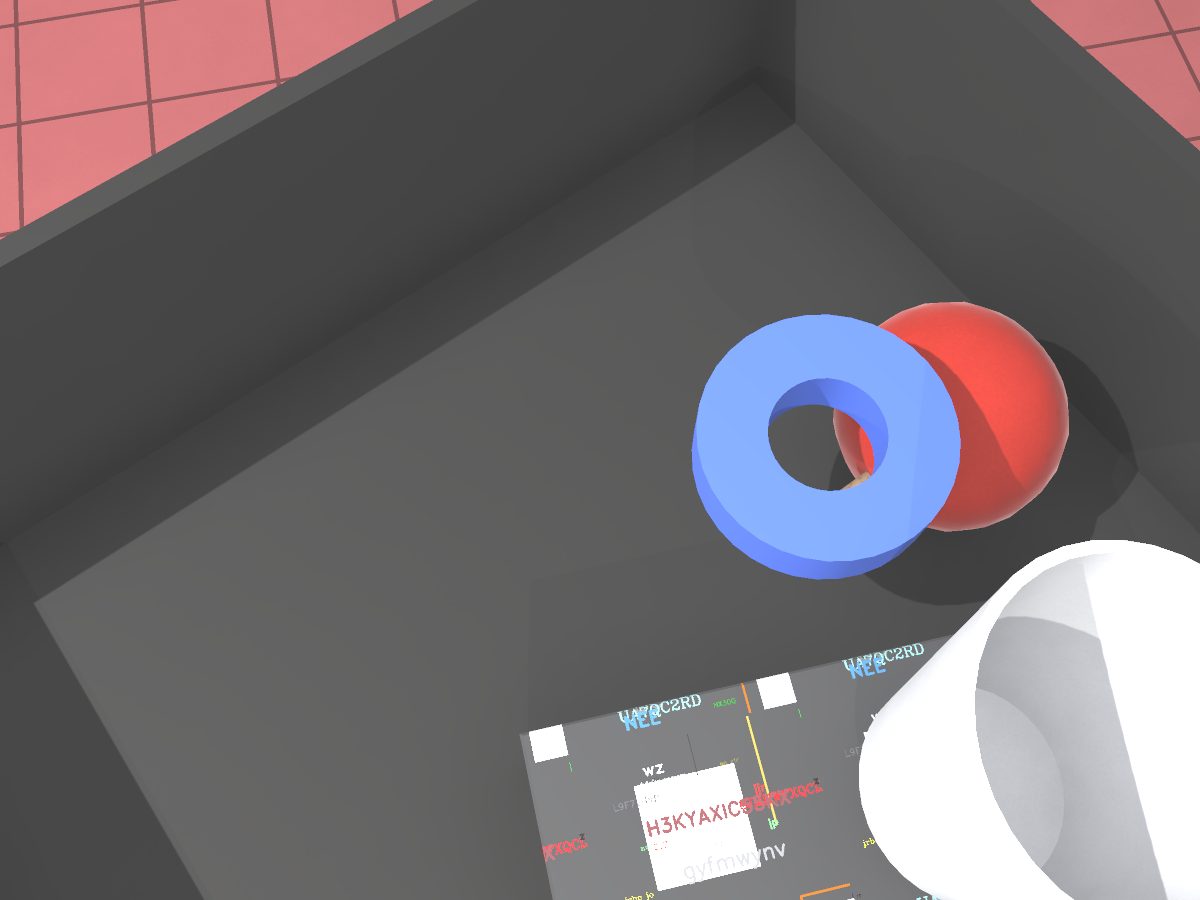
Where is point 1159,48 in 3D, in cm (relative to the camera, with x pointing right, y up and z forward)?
(21.9, 15.7, 49.5)

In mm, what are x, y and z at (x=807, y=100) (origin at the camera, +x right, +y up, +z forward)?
(76, 128, 462)

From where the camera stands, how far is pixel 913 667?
0.357m

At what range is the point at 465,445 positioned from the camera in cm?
42.6

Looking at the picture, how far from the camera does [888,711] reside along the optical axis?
32.0cm

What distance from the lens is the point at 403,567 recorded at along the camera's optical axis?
40.8 centimetres

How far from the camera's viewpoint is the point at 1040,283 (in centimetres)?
40.7

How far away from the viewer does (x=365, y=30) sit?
501mm

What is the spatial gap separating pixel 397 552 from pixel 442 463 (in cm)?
3.4

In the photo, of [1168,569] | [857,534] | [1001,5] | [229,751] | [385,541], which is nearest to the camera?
[1168,569]

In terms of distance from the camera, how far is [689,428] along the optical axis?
42.8cm

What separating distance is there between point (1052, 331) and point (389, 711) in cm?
24.7

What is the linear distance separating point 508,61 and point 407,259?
0.081 meters

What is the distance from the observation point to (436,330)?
44.3 centimetres

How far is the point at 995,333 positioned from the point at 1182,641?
10.8 centimetres

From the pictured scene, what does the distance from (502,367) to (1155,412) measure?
212 mm

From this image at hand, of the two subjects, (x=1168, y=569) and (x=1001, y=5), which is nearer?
(x=1168, y=569)

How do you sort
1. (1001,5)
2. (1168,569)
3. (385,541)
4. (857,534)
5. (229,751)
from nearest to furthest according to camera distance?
(1168,569) < (857,534) < (1001,5) < (229,751) < (385,541)

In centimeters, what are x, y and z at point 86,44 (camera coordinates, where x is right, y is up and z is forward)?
(-20.3, 16.0, 49.9)

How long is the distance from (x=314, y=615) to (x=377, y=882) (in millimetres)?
85

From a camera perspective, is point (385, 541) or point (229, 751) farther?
point (385, 541)

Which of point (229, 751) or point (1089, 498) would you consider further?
point (1089, 498)

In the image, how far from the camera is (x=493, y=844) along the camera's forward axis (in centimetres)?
37.4
